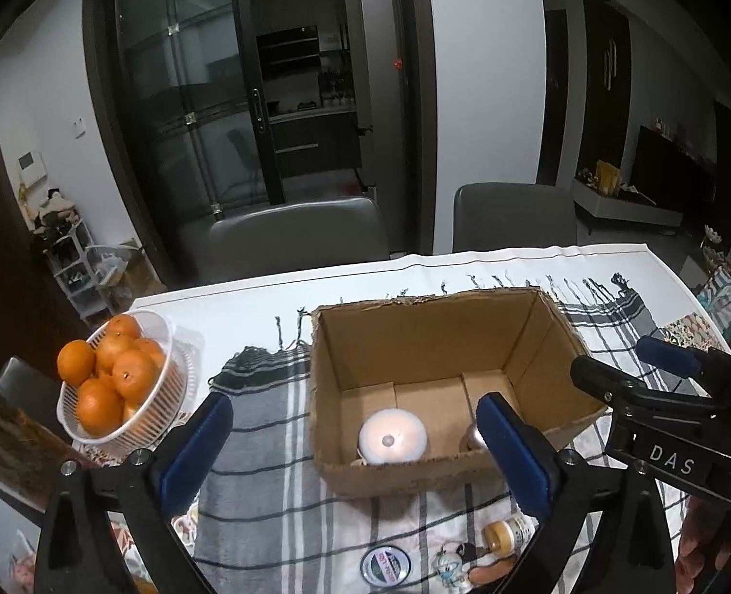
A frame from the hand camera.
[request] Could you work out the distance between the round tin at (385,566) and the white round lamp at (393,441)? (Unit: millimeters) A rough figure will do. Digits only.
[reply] 132
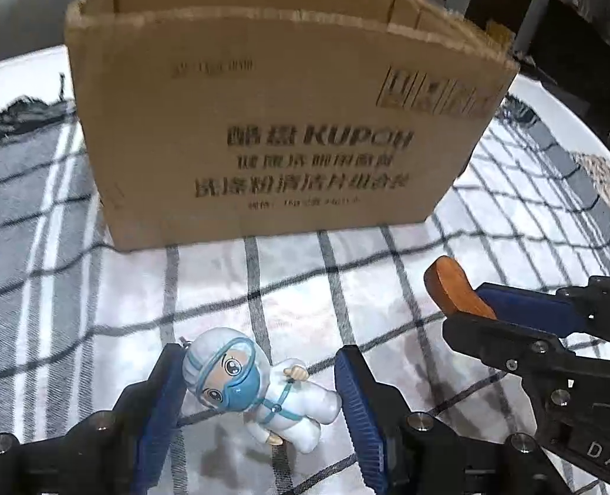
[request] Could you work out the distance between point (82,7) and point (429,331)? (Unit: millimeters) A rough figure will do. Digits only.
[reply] 259
